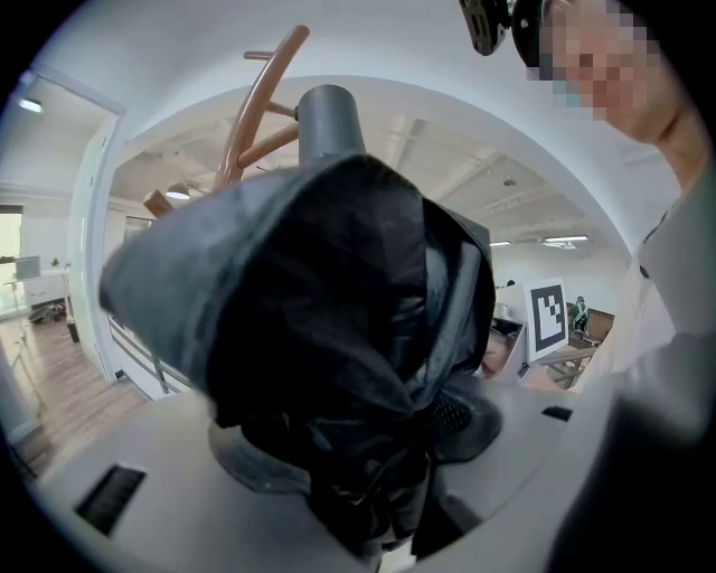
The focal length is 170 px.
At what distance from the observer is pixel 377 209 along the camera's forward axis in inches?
3.01

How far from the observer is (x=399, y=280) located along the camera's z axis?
8.8cm

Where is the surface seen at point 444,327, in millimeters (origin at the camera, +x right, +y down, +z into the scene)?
(50, 24, 87)

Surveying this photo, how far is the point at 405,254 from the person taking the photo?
85mm

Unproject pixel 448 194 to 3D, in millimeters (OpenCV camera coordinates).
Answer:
(2367, -2331, 3749)

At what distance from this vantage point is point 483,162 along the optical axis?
6.770 feet

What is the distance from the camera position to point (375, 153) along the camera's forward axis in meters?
3.02

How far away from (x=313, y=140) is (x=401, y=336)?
0.15 metres

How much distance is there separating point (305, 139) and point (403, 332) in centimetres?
15.4

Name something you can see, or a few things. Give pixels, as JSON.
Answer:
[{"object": "rack", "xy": [263, 101]}, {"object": "black fabric", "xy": [336, 335]}]

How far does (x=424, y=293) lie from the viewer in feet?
0.30

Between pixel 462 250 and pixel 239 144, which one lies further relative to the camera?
pixel 239 144

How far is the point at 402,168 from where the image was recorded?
132.57 inches

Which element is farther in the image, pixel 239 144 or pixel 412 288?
pixel 239 144

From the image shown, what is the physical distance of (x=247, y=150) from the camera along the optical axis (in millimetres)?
139

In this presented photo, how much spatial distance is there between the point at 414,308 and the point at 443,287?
0.072ft

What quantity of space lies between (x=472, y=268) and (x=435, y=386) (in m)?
0.07
